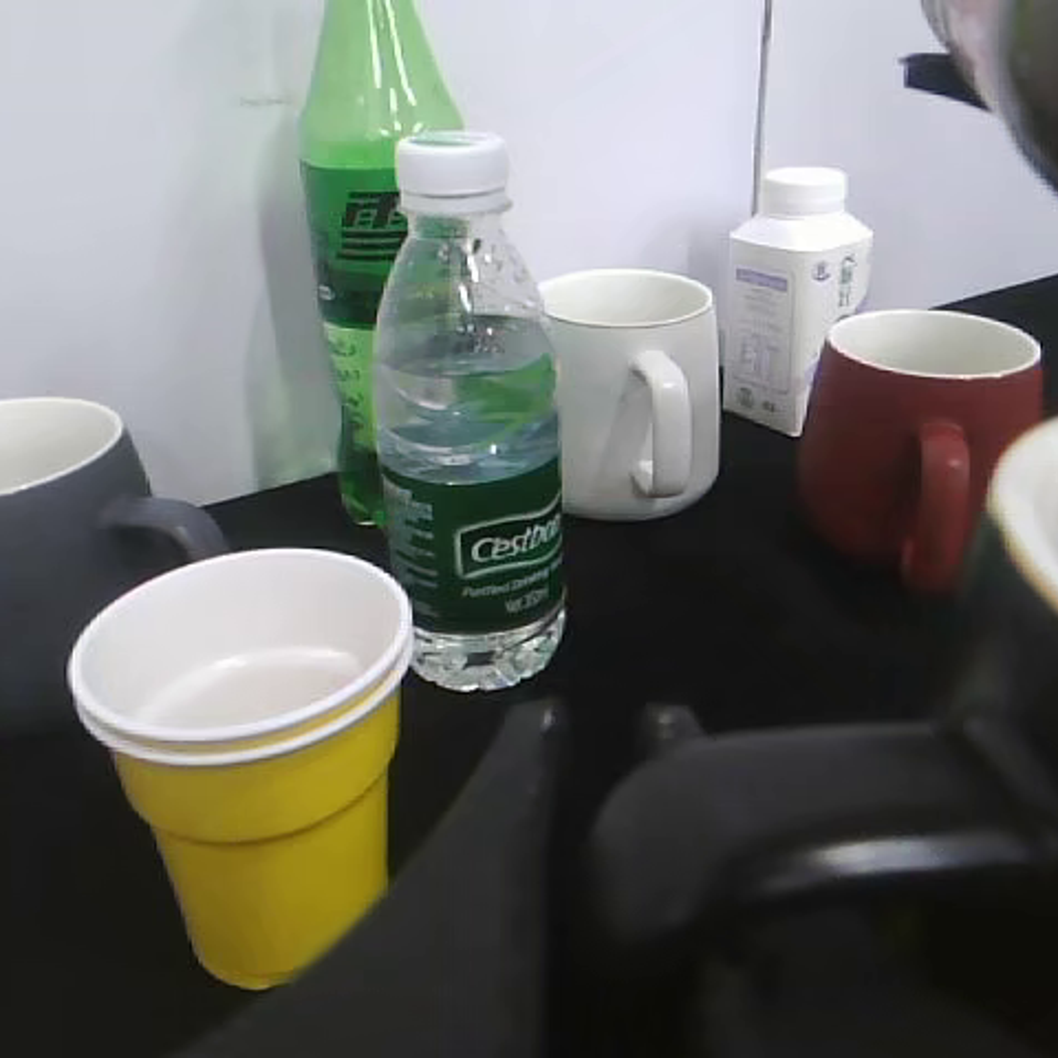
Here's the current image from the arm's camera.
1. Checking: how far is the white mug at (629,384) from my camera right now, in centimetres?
43.7
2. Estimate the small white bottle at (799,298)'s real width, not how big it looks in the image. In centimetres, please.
6.7
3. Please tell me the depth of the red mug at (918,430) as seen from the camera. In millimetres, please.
394
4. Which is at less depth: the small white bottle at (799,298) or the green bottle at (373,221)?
green bottle
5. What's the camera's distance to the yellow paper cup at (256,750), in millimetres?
220
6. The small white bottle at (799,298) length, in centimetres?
13.2
